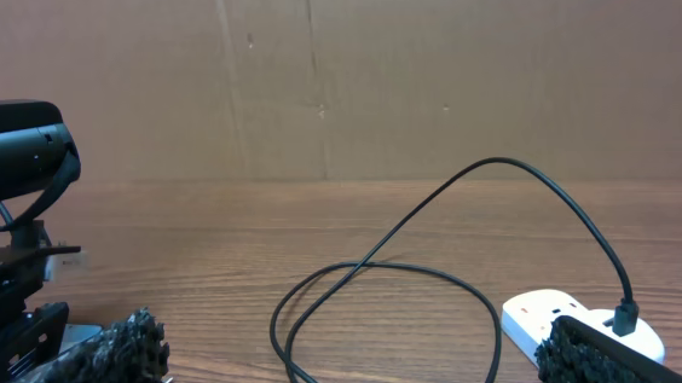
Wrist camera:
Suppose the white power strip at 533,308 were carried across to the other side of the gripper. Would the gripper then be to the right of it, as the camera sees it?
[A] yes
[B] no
[A] yes
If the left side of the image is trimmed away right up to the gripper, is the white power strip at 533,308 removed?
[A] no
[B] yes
[A] no
